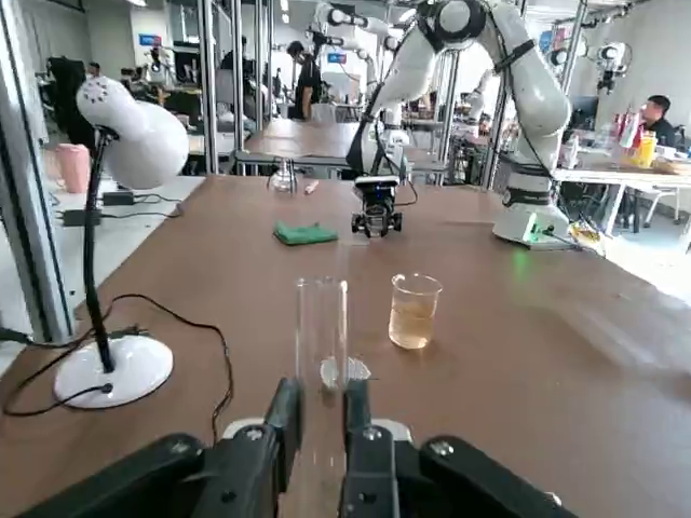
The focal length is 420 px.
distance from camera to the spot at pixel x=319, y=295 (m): 0.143
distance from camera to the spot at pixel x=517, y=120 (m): 1.056
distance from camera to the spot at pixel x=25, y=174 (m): 0.508
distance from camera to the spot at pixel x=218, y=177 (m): 1.683
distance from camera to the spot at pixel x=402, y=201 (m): 1.506
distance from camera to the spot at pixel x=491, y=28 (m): 1.004
